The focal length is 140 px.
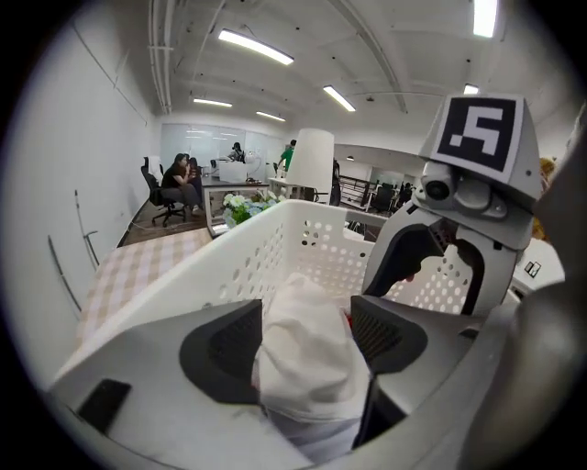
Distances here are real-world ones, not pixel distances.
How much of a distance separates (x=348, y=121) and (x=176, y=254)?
5.348m

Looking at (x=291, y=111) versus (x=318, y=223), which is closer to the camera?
(x=318, y=223)

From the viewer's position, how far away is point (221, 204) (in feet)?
9.332

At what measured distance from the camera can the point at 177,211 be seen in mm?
2035

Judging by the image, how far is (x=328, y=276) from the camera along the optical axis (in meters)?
0.240

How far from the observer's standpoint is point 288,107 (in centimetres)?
425.0

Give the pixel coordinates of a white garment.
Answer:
[307,307]

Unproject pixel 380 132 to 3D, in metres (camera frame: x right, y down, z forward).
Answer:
(2.300, -2.935, 3.282)

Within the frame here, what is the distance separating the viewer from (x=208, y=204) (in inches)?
53.38

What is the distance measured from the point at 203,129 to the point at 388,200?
634.7 centimetres

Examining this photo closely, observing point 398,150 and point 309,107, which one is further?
point 309,107

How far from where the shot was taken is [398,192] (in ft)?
13.841

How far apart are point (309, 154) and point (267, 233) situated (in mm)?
323

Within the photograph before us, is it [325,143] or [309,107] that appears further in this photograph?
[309,107]

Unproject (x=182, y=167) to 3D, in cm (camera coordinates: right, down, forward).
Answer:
(-192.4, -100.5, 165.4)

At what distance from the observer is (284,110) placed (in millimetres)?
4482

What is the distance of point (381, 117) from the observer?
10.038 feet

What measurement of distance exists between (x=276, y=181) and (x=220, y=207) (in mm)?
1470
